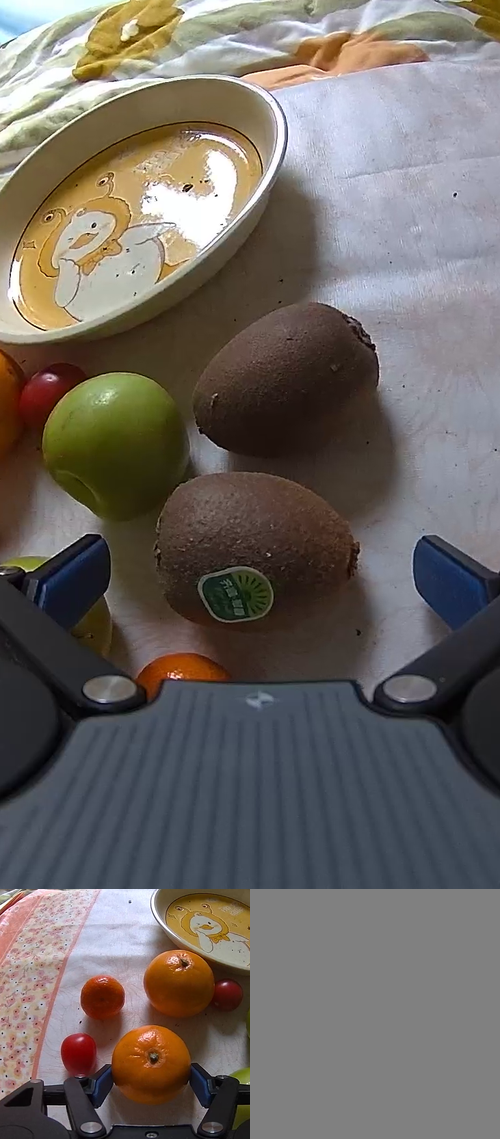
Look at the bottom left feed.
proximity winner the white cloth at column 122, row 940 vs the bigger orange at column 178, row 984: the bigger orange
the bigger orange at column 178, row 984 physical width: 6.0 cm
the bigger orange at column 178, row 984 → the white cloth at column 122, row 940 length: 11.5 cm
